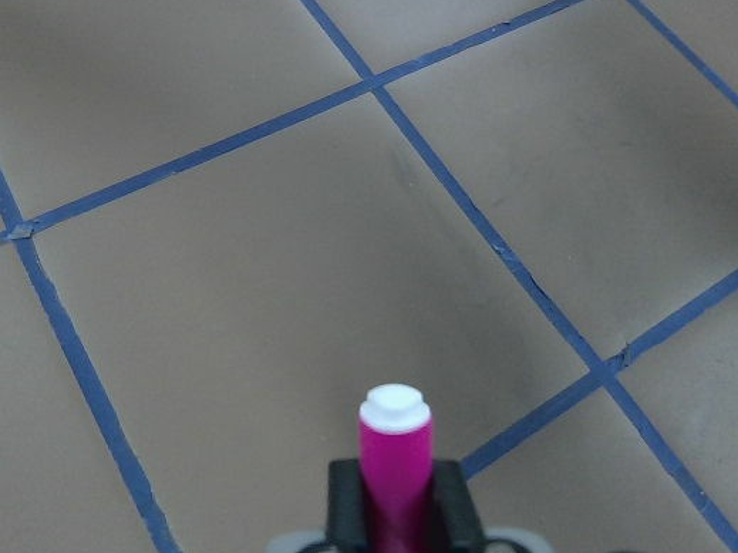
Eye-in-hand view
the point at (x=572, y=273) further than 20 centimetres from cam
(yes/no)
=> Yes.
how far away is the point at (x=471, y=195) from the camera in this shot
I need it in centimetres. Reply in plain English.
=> Along the camera's viewing axis, the point at (x=471, y=195) is 42.3 centimetres out.
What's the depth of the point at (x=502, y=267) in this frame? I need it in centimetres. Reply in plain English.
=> The point at (x=502, y=267) sits 40.3 centimetres from the camera.
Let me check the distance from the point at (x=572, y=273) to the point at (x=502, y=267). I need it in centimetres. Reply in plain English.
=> Straight-line distance, the point at (x=572, y=273) to the point at (x=502, y=267): 4.4 centimetres.
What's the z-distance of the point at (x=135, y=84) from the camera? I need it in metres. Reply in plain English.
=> The point at (x=135, y=84) has a depth from the camera of 0.420 metres.
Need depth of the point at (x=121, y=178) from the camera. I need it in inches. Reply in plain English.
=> Along the camera's viewing axis, the point at (x=121, y=178) is 15.3 inches out.
